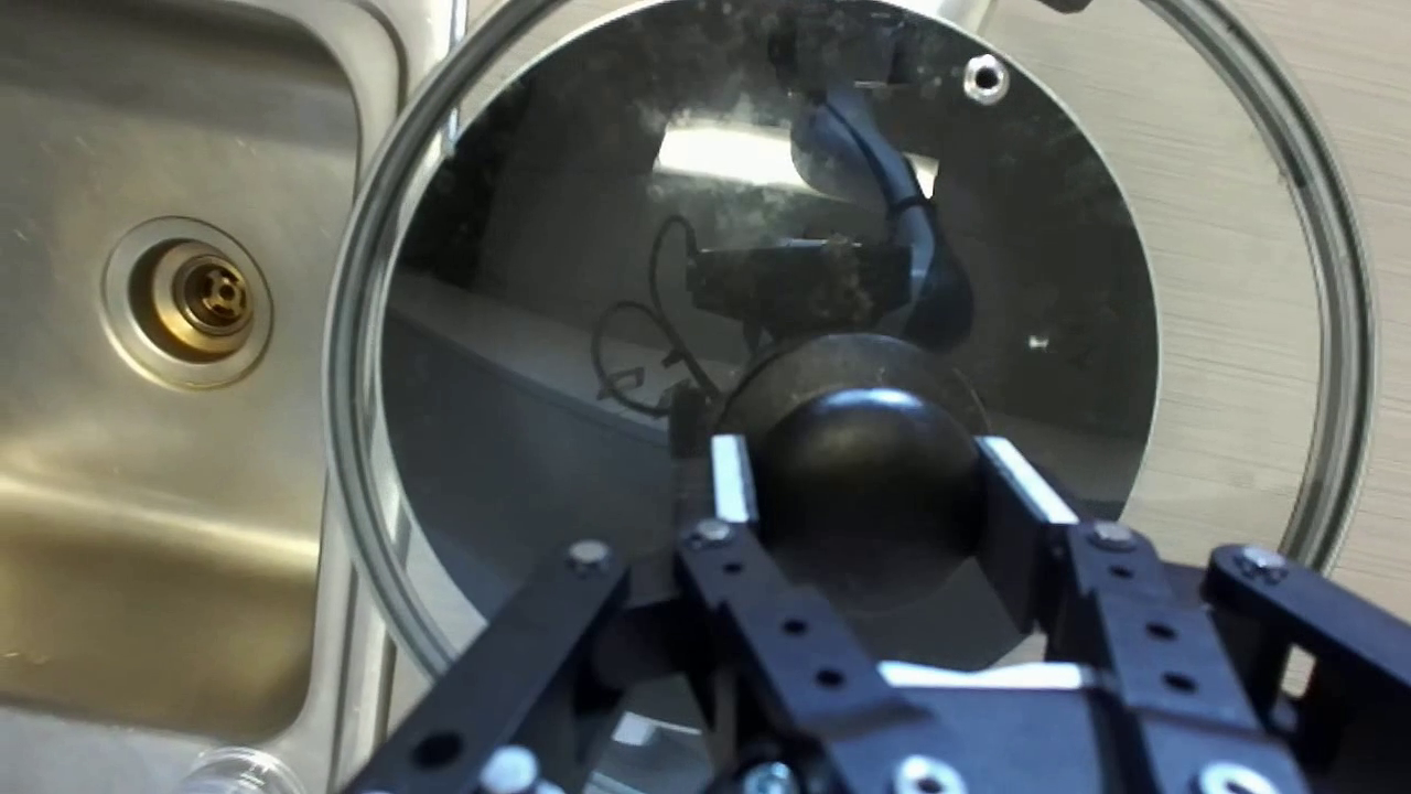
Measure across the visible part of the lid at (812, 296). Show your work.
Physical span ≈ 24.7 cm
Opposite edges: (329, 354), (1355, 231)
Span in pixels = √((1355 − 329)² + (354 − 231)²) = 1033 px
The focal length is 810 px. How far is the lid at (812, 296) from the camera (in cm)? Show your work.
Distance from the camera = focal length × physical span ÷ span in pixels = 810 × 24.7 ÷ 1033 = 19.4 cm
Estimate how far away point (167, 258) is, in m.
0.55
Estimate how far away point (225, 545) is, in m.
0.58
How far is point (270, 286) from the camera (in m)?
0.54
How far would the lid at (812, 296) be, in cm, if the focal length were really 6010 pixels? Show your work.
Distance from the camera = focal length × physical span ÷ span in pixels = 6010 × 24.7 ÷ 1033 = 143.7 cm
